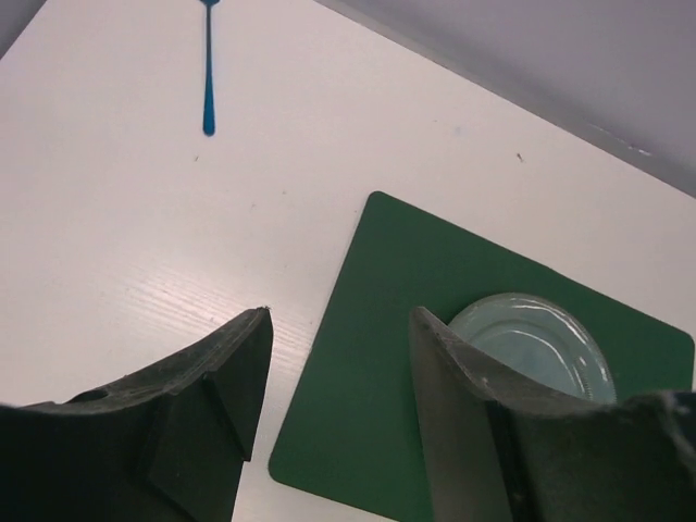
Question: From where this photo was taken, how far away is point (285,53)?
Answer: Around 46.3 cm.

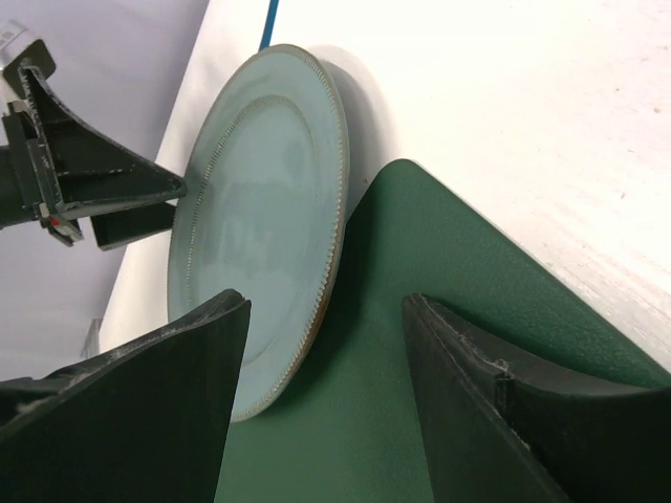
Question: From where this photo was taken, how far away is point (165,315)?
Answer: Around 39.6 cm.

